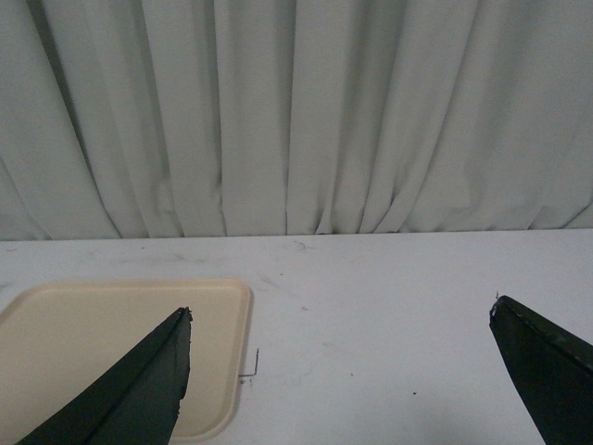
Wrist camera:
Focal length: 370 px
measured depth of pixel (572, 327) (centimetres)	44.9
pixel (182, 117) depth (centimetres)	48.4
pixel (107, 188) z distance from camera (centimetres)	55.7
lens-to-pixel (260, 425) distance (centimetres)	34.2
